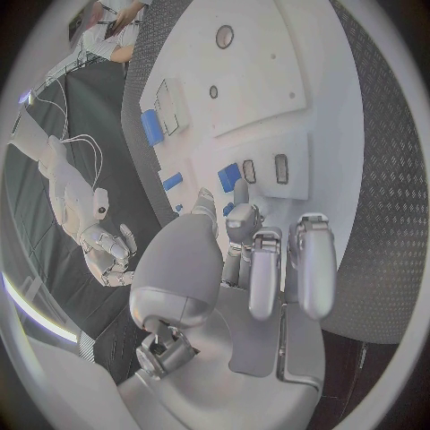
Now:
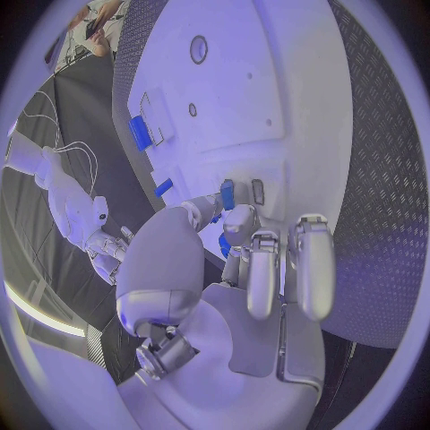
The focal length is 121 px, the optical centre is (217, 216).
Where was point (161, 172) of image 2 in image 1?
[169, 169]
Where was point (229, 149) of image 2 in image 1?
[250, 128]
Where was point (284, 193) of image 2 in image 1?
[308, 167]
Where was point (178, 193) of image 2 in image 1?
[187, 187]
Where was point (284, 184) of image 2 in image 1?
[307, 158]
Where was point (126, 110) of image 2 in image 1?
[138, 108]
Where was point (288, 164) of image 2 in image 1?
[311, 137]
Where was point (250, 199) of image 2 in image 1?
[271, 179]
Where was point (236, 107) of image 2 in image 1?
[259, 83]
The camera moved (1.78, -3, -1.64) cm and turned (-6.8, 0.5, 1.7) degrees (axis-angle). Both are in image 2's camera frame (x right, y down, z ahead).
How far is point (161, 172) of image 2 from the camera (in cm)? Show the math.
Match in image 1: (169, 169)
Lens distortion: too large to triangulate
Estimated depth ≈ 25.2 cm
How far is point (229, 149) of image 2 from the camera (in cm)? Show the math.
Match in image 1: (250, 128)
Lens distortion: too large to triangulate
Estimated depth ≈ 11.6 cm
